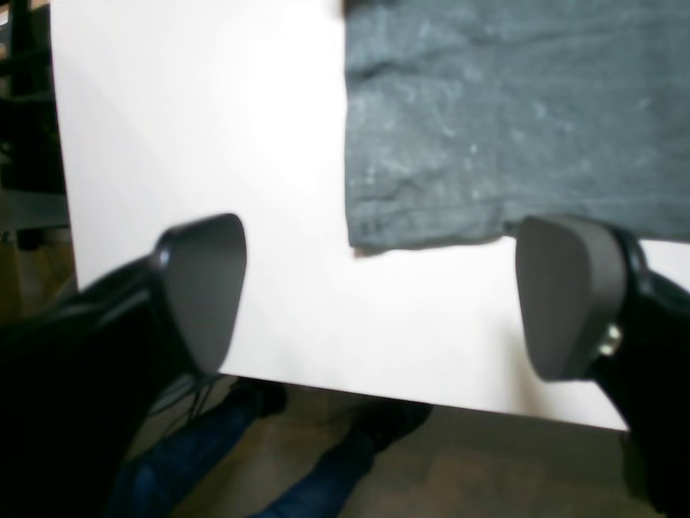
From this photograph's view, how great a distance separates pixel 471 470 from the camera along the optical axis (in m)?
0.976

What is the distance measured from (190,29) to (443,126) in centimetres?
15.6

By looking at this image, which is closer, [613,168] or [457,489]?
[613,168]

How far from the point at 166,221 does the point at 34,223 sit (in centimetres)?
82.2

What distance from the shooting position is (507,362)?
0.167 meters

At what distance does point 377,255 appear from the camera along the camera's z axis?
7.47 inches

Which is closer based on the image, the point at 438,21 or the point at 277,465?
the point at 438,21

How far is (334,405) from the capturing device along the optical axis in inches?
43.94

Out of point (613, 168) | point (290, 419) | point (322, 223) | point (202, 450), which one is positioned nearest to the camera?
point (613, 168)

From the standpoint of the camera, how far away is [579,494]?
0.861 m

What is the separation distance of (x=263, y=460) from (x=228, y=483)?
0.594 ft

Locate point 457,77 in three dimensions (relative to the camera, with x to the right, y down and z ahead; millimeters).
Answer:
(49, -79, 167)

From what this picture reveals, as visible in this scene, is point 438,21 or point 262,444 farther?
point 262,444

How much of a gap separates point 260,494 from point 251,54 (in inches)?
53.50

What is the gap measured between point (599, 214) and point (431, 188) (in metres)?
0.070

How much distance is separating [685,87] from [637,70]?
0.059ft

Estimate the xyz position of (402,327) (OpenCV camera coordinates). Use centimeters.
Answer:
(2.8, 3.3, 18.7)

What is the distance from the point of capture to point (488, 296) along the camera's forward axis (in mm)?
168

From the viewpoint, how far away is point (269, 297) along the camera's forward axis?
0.719 feet

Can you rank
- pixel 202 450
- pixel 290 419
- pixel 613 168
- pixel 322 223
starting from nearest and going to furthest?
pixel 613 168 → pixel 322 223 → pixel 202 450 → pixel 290 419

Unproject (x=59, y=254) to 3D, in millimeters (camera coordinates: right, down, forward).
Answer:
(-933, -15, 1380)

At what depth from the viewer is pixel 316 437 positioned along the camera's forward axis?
1150 mm

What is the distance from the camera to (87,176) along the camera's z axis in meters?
0.271
